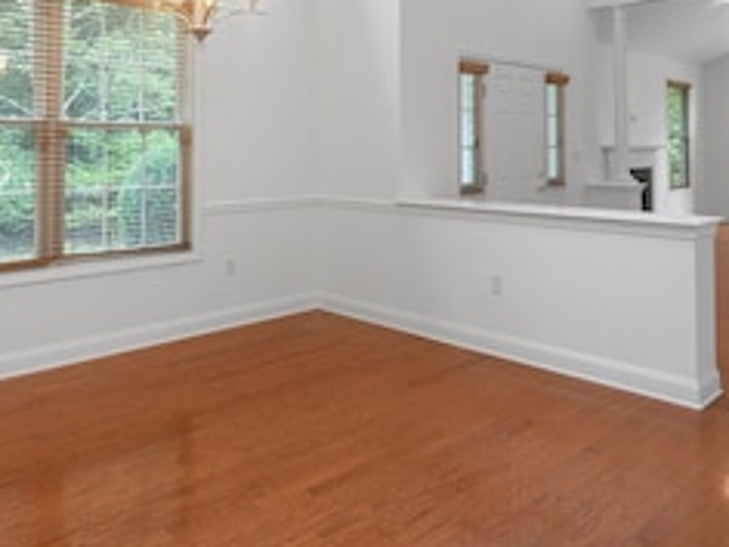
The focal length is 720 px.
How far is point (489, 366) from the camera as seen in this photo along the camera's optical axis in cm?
414

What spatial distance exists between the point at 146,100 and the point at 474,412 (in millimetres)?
2710

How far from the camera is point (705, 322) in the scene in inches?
134

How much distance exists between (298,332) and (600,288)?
2055 mm

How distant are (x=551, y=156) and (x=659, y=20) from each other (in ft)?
8.02

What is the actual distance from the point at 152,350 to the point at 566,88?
4.11 m

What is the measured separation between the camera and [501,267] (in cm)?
425

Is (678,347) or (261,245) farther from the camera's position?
(261,245)

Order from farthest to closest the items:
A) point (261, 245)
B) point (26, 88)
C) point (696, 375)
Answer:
point (261, 245) → point (26, 88) → point (696, 375)

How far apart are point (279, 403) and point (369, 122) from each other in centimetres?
212

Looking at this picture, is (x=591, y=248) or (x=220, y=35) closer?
(x=591, y=248)

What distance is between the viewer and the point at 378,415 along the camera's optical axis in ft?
11.5

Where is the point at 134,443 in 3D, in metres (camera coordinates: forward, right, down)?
(3.30, -0.92, 0.65)

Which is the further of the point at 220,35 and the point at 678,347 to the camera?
the point at 220,35

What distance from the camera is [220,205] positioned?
4897 mm

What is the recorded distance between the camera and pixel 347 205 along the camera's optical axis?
5.20 meters

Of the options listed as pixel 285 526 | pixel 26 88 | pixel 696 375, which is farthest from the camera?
pixel 26 88

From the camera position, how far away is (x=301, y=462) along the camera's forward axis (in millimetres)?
3056

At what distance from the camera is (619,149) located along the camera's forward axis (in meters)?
6.60

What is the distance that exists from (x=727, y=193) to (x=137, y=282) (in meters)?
8.79

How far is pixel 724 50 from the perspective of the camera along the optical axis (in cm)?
956

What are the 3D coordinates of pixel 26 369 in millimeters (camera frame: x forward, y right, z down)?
(4221, -1759, 438)

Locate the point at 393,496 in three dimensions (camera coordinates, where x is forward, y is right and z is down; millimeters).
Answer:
(2751, 129, 739)
